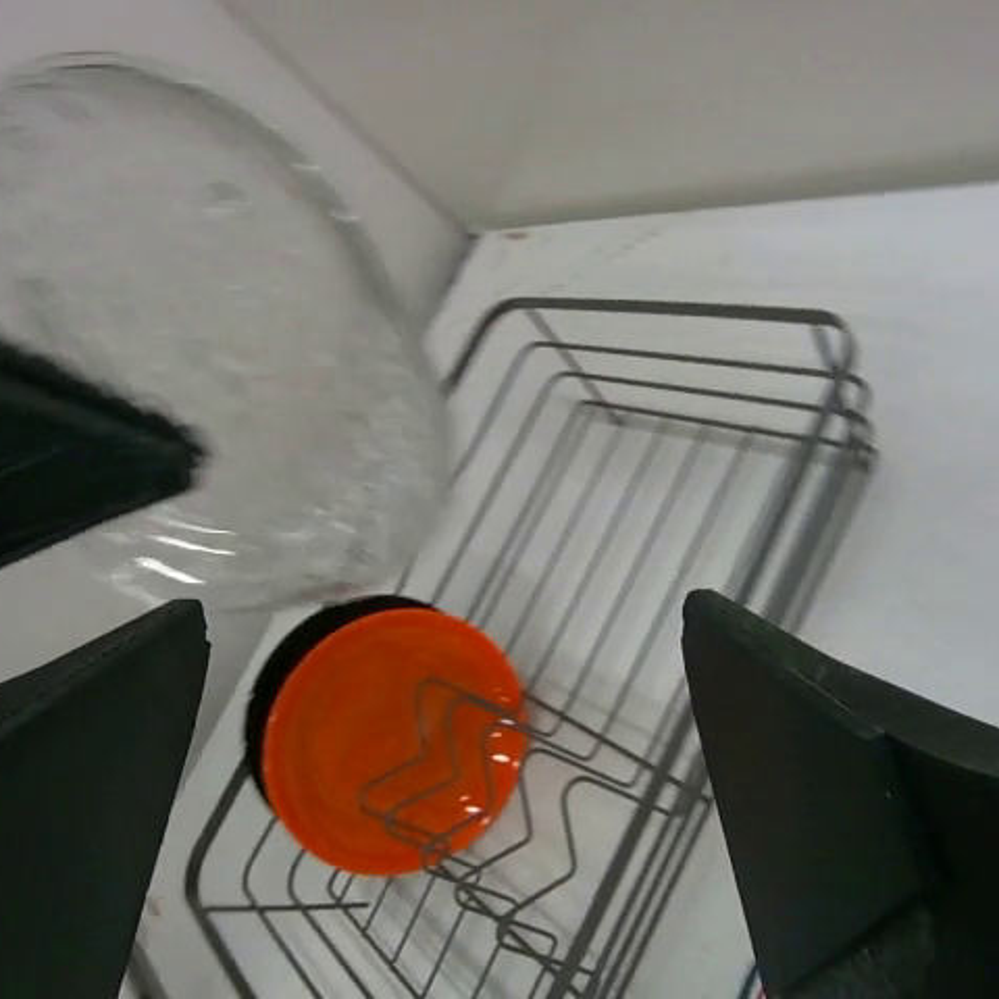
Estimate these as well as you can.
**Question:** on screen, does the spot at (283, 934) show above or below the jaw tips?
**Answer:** The spot at (283, 934) appears below the jaw tips in the image.

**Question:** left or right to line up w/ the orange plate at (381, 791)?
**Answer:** For the orange plate at (381, 791), it's left.

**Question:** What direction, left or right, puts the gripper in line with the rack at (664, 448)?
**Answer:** right

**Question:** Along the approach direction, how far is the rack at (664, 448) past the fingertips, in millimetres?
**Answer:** Roughly 282 millimetres.

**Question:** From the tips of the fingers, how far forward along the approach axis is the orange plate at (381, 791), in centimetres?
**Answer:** Approximately 8.9 centimetres.

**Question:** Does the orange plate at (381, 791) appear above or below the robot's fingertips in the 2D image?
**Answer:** The orange plate at (381, 791) appears below the robot's fingertips in the 2D image.

